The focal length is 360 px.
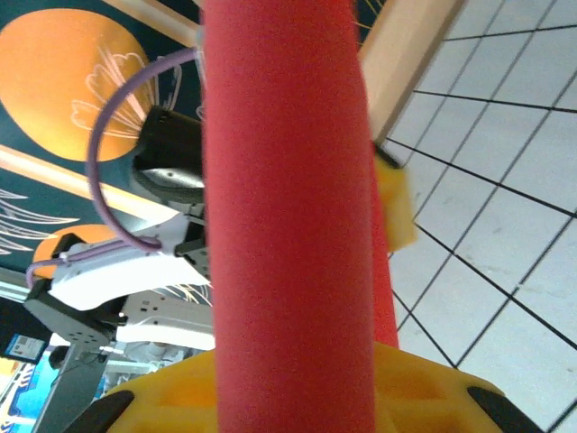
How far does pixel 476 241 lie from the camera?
432mm

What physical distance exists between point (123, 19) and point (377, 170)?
2.142 feet

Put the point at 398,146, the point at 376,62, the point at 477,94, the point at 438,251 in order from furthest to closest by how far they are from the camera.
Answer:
the point at 376,62 → the point at 398,146 → the point at 477,94 → the point at 438,251

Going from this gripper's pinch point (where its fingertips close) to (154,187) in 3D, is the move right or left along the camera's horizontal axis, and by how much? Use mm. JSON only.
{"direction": "left", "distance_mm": 100}

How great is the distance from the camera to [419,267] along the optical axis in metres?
0.502

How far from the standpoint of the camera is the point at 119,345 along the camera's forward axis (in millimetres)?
454

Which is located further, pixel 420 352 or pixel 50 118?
pixel 50 118

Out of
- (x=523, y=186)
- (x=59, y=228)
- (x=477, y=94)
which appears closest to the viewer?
(x=523, y=186)

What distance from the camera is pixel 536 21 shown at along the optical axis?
47.2 centimetres

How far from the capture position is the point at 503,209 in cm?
41.5

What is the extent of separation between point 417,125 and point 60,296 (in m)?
0.591

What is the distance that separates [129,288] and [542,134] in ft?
1.599

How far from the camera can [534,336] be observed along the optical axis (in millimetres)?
336

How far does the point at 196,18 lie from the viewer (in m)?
0.621

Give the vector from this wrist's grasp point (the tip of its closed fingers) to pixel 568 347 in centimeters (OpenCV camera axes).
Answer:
(24.3, 7.7, 21.6)

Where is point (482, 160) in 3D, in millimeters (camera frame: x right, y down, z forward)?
(258, -80, 469)

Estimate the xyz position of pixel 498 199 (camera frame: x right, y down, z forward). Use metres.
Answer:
(0.253, -0.025, 0.426)

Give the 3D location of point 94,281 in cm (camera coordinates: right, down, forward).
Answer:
(-20.2, 6.4, 36.7)

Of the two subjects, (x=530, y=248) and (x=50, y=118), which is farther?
(x=50, y=118)

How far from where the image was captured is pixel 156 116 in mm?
249

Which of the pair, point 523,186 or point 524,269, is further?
point 523,186

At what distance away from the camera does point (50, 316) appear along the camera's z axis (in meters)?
0.392

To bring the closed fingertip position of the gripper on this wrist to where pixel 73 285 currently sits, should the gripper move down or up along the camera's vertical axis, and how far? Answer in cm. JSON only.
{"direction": "down", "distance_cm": 3.5}

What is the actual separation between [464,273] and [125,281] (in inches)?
15.21

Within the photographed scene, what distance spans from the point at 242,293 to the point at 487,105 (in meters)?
0.561

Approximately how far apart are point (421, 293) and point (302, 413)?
0.477m

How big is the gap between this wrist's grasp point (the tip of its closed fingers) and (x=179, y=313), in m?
0.410
